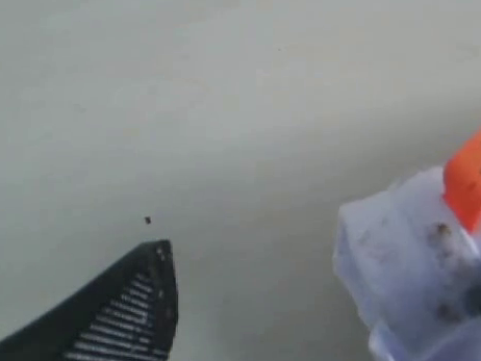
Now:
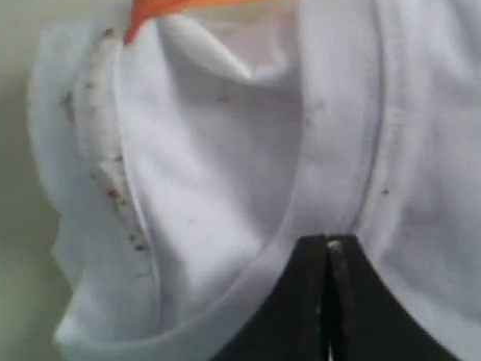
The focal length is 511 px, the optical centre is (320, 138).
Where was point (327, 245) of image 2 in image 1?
on the gripper
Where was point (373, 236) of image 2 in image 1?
out of view
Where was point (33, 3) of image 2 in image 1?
out of view
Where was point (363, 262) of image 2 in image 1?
on the gripper
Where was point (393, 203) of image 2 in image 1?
out of view
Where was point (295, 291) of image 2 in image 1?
on the gripper
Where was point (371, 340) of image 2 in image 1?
on the gripper
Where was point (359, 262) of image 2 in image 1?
on the gripper
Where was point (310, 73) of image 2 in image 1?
out of view
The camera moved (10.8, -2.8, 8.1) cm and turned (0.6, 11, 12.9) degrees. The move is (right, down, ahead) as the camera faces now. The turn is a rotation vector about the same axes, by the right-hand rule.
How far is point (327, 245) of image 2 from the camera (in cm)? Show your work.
Same point in image 1: it moves with the camera, so can't triangulate
Depth by eye ≈ 10.9 cm
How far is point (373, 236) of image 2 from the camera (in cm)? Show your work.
Same point in image 1: out of view, so can't triangulate
Depth by eye ≈ 14.1 cm
